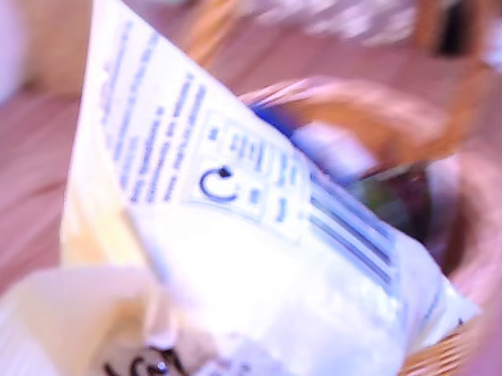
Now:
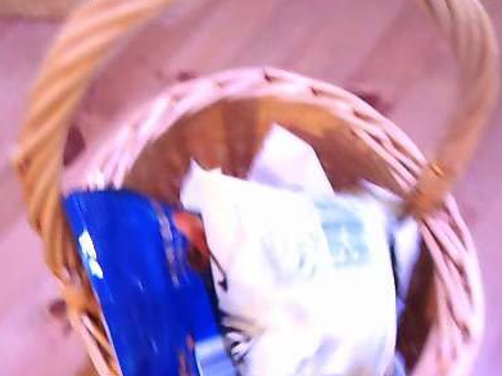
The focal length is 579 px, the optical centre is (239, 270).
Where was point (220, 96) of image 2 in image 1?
[274, 102]
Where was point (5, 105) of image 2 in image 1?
[70, 158]
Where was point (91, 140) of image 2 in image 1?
hidden
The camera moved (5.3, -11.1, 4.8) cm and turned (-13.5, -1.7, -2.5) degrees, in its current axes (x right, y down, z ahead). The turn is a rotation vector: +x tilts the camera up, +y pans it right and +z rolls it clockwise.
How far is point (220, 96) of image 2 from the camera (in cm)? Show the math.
Match in image 1: (274, 102)
Lens distortion: small
Without the rotation = (274, 102) rotated by (13.5, 1.7, 2.5) degrees = (307, -58)
Disparity in y = -58 - 96 = -154 px
Pixels from centre = -58 - 270 = -328 px
Depth = (focal length * move down - pixels from centre * move ahead) / disparity = (579 * (-11.1) - (-328) * 4.8) / (-154) = (-6426.9 - (-1574.4)) / (-154) = -4852.5 / (-154) = 31.5 cm
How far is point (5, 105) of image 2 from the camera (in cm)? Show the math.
Match in image 1: (70, 158)
Lens distortion: small
Without the rotation = (70, 158) rotated by (13.5, 1.7, 2.5) degrees = (84, 1)
Disparity in y = 1 - 105 = -104 px
Pixels from centre = 1 - 270 = -269 px
Depth = (focal length * move down - pixels from centre * move ahead) / disparity = (579 * (-11.1) - (-269) * 4.8) / (-104) = (-6426.9 - (-1291.2)) / (-104) = -5135.7 / (-104) = 49.4 cm
